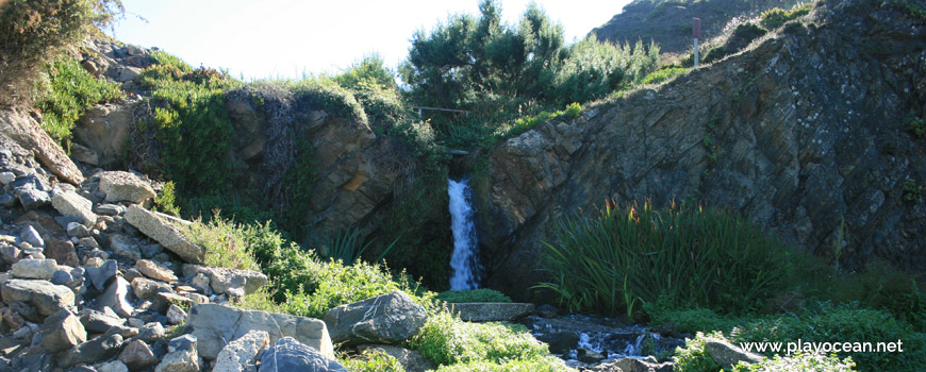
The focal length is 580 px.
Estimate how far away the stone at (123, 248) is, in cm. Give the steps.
Edges: (108, 243), (141, 252)
Actual span ≈ 34.4 cm
Apparent span = √((141 − 108)² + (252 − 243)²) = 34 px
Depth = focal length × actual span ÷ apparent span = 580 × 34.4 ÷ 34 = 586.8 cm
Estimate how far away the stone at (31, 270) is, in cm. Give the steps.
Edges: (11, 269), (58, 269)
Actual span ≈ 39.2 cm
Apparent span = 58 − 11 = 47 px
Depth = focal length × actual span ÷ apparent span = 580 × 39.2 ÷ 47 = 483.7 cm
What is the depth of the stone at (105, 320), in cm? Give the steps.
Edges: (83, 314), (123, 326)
Actual span ≈ 31.1 cm
Apparent span = √((123 − 83)² + (326 − 314)²) = 42 px
Depth = focal length × actual span ÷ apparent span = 580 × 31.1 ÷ 42 = 429.5 cm
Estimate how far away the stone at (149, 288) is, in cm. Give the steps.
Edges: (131, 288), (172, 288)
Actual span ≈ 35.9 cm
Apparent span = 172 − 131 = 41 px
Depth = focal length × actual span ÷ apparent span = 580 × 35.9 ÷ 41 = 507.9 cm
